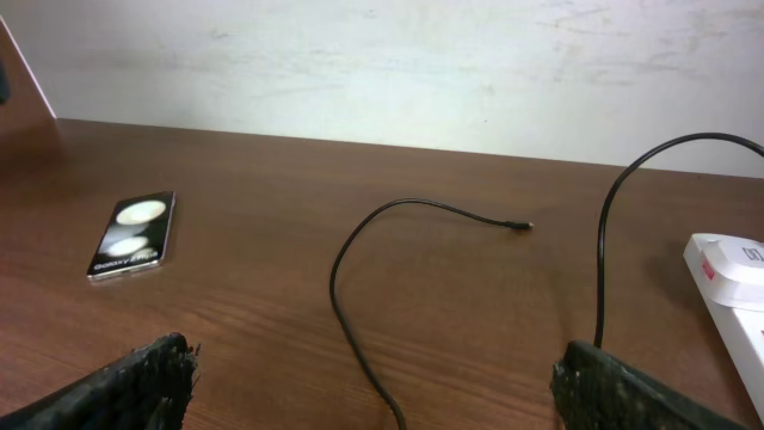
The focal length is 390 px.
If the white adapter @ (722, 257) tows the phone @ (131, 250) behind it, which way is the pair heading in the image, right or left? right
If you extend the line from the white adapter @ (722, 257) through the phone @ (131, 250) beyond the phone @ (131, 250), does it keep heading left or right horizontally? left
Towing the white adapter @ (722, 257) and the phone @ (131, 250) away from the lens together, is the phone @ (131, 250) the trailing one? no
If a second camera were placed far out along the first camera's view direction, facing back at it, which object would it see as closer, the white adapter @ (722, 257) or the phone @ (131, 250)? the phone
